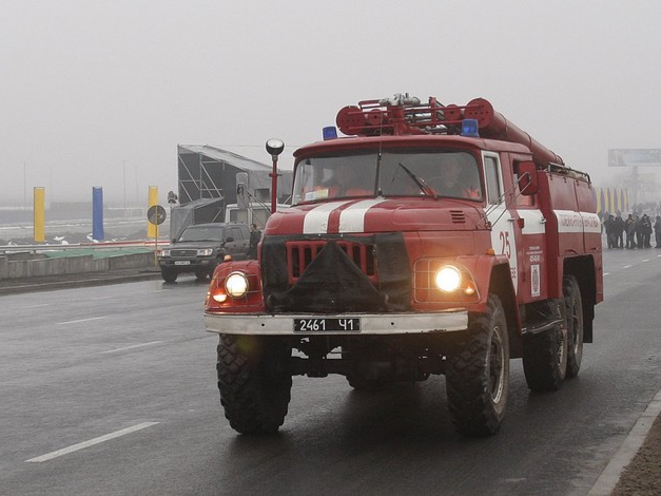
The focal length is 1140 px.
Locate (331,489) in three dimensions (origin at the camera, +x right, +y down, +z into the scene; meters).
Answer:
(0.01, 1.54, 7.34)

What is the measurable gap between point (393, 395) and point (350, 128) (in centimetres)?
271

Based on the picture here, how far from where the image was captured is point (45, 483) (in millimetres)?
7665

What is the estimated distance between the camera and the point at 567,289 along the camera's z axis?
12531 millimetres

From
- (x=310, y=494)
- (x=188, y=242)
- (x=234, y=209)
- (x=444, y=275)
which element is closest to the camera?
(x=310, y=494)

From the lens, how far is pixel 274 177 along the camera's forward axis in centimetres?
1068

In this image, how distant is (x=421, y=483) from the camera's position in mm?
7466

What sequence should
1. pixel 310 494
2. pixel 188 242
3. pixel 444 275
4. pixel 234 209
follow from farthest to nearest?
pixel 234 209 > pixel 188 242 > pixel 444 275 > pixel 310 494

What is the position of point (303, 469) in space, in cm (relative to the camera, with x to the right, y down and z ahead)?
(-19, 154, 799)

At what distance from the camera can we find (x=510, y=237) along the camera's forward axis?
10.1 metres

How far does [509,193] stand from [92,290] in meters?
24.4

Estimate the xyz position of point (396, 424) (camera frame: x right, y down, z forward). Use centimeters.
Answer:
(57, 151, 979)

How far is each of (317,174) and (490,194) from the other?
1543mm

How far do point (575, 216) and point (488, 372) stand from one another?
14.4ft

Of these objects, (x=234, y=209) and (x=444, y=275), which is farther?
(x=234, y=209)

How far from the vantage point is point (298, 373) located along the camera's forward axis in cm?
934

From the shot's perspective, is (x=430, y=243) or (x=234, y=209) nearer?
(x=430, y=243)

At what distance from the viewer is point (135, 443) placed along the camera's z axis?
29.8 feet

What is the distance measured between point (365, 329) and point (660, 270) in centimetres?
3068

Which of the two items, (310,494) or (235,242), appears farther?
(235,242)

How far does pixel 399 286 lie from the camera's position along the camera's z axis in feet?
28.4

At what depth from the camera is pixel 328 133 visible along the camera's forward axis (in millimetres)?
10900

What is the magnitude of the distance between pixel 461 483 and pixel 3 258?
3172cm
